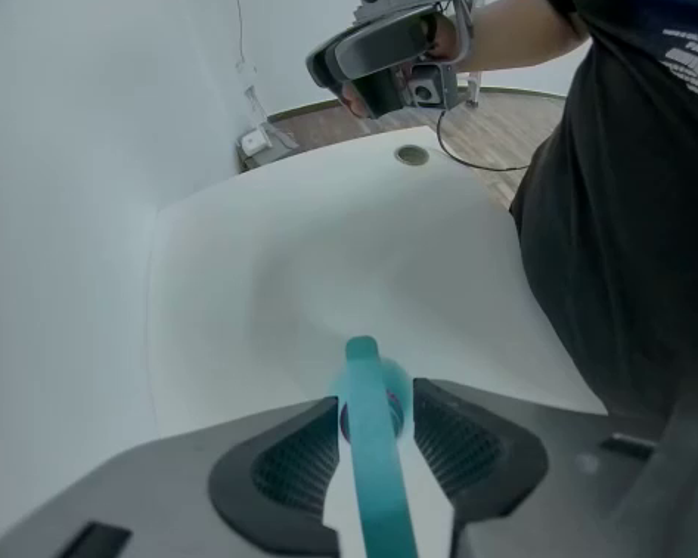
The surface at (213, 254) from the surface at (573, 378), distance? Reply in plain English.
The distance from the surface at (213, 254) to the surface at (573, 378) is 56.0 cm.

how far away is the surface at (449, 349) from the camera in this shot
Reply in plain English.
The camera sees the surface at (449, 349) at a depth of 24.2 cm.

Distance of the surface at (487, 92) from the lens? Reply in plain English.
The camera sees the surface at (487, 92) at a depth of 183.2 cm.

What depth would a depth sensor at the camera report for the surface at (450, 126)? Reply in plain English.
Seen from the camera, the surface at (450, 126) lies at a depth of 147.9 cm.

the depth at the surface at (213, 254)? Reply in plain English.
The distance from the camera to the surface at (213, 254) is 32.9 cm.

